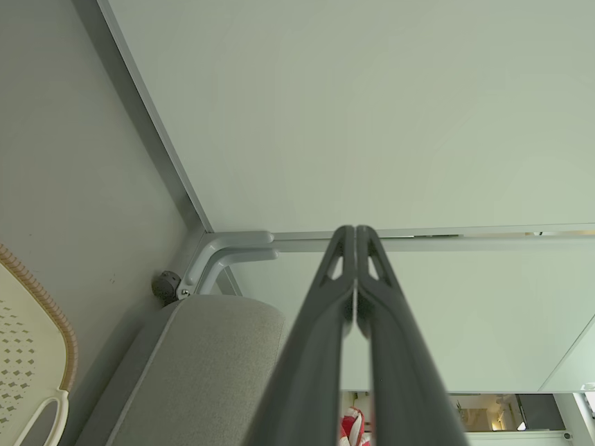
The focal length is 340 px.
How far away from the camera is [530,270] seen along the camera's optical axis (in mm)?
876

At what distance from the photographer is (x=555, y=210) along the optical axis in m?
0.73

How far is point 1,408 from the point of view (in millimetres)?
414

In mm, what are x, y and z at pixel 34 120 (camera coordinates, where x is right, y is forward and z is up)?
(-402, 560, 157)

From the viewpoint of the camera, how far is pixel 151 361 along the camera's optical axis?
631mm

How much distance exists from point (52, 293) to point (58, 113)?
0.963 ft

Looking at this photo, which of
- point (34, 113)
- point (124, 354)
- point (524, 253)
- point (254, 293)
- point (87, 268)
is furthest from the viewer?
point (254, 293)

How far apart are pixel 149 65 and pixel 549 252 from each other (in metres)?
1.03

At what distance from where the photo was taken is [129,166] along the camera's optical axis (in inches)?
30.13

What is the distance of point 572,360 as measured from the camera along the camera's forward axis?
1150 mm

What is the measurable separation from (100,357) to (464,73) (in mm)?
848

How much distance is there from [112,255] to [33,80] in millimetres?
327

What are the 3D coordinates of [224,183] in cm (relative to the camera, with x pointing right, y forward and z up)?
(-16.9, 82.7, 9.3)

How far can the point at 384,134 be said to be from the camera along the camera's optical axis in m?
0.68

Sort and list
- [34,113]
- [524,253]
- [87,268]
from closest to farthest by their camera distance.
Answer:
[34,113] → [87,268] → [524,253]

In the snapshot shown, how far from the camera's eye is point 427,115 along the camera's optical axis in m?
0.63

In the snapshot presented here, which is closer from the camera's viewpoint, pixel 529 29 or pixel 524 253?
pixel 529 29

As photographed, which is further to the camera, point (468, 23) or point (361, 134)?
point (361, 134)

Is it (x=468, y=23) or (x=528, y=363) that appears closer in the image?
(x=468, y=23)

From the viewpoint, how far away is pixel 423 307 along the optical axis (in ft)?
3.44

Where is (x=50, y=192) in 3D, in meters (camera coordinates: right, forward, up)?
(-0.393, 0.588, 0.050)

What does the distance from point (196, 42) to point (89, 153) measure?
0.28m

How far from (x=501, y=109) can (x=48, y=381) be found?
0.81 metres
